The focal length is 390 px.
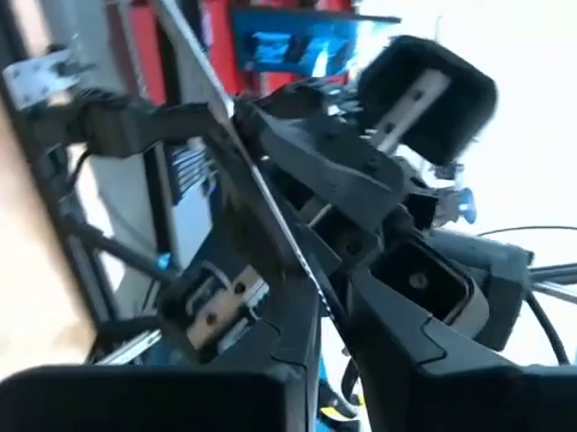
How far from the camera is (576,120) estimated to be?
1672 mm

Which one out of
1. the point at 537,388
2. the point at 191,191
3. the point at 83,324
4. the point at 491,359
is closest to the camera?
the point at 537,388

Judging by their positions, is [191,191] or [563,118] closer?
[191,191]

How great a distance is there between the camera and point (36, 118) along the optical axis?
512 mm

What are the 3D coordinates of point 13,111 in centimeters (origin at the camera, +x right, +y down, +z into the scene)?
(-34.4, -13.2, 48.9)

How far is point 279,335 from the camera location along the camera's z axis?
0.220 ft

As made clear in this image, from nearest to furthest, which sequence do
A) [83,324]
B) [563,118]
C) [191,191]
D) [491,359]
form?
[491,359]
[83,324]
[191,191]
[563,118]

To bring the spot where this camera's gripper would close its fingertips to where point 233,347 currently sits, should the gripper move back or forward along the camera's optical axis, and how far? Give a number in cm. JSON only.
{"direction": "back", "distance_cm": 4.6}

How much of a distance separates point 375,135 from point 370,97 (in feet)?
0.069

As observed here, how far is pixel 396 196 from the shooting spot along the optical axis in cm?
16.4

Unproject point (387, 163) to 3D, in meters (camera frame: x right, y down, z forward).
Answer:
(0.043, -0.023, 0.168)

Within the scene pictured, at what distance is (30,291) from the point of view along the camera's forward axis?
503 mm

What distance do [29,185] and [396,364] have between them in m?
0.588

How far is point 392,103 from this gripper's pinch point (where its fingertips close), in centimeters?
12.0

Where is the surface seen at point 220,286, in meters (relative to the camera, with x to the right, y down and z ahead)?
(-0.034, 0.036, 0.197)

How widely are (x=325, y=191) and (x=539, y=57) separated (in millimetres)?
2074

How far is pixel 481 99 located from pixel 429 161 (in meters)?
0.036

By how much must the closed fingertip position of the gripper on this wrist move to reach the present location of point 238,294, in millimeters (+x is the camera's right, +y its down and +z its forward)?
(-36, 19, 84)

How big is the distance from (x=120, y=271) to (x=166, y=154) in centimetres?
33.8

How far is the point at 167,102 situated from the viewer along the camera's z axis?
3.231 feet

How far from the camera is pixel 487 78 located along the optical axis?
17.2cm

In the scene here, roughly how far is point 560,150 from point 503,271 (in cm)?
188.7

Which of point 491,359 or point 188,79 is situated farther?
point 188,79

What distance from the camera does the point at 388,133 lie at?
0.188 m

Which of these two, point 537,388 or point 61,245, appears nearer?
point 537,388

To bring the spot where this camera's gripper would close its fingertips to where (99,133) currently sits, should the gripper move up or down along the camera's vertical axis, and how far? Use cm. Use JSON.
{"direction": "up", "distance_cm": 12.8}

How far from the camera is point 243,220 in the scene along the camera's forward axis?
17.7 centimetres
